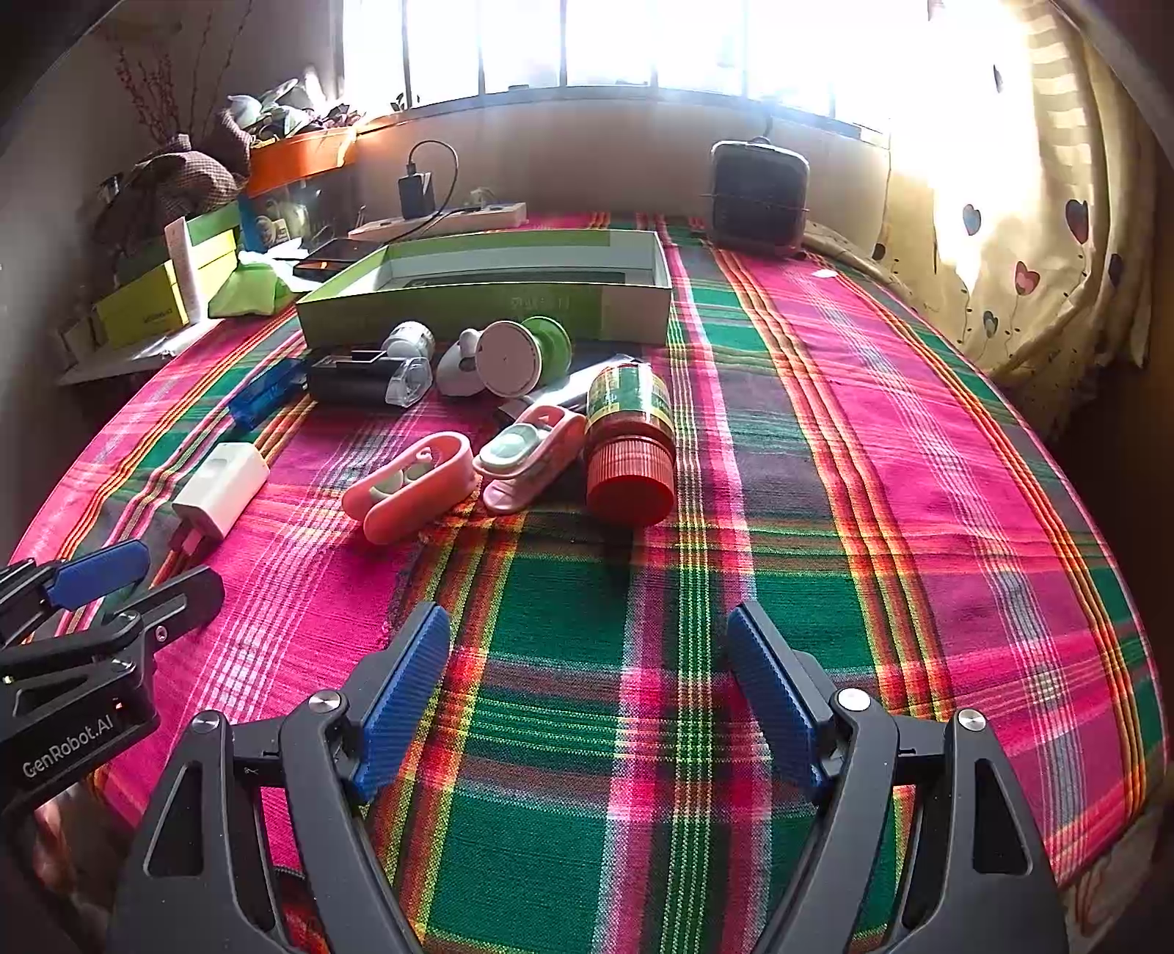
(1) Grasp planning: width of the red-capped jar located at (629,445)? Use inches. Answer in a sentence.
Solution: The estimated width of the red-capped jar located at (629,445) is 1.1 inches.
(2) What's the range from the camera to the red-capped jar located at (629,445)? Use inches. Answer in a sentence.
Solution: The red-capped jar located at (629,445) appears at a camera distance of 5.4 inches.
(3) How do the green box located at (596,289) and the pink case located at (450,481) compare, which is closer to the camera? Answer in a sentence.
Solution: Looking at the green box located at (596,289) and the pink case located at (450,481), what sits nearer the lens is the pink case.
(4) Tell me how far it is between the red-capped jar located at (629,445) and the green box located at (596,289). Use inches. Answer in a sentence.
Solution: The distance separating the red-capped jar located at (629,445) and the green box located at (596,289) is roughly 5.1 inches.
